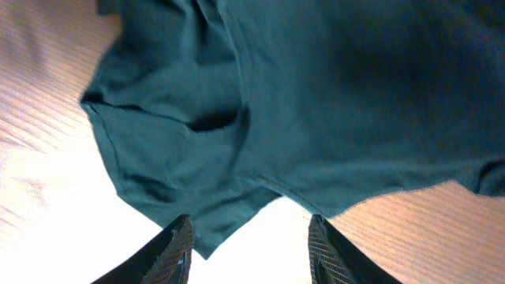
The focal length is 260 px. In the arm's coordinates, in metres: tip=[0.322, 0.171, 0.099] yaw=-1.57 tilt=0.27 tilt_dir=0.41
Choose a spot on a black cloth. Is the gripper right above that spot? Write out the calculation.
Black cloth: at (321, 102)
Spot straight below the gripper: (265, 159)
Gap right in the picture ~ 0.040 m
Gap up in the picture ~ 0.046 m
Picture right, in the arm's axes = (cos(yaw), sin(yaw)) = (cos(-1.57), sin(-1.57)) = (0.001, -1.000)
Picture up, in the arm's axes = (-sin(yaw), cos(yaw)) = (1.000, 0.001)
Move = gap right * picture right + gap up * picture up = 0.040 * (0.001, -1.000) + 0.046 * (1.000, 0.001) = (0.046, -0.040) m
Target = tip + move = (0.322, 0.171) + (0.046, -0.040) = (0.368, 0.131) m
Length of the move = sqrt(0.046**2 + (-0.040)**2) = 0.061 m
Lined up (within 0.02 m)? 0.061 >= 0.02, so no
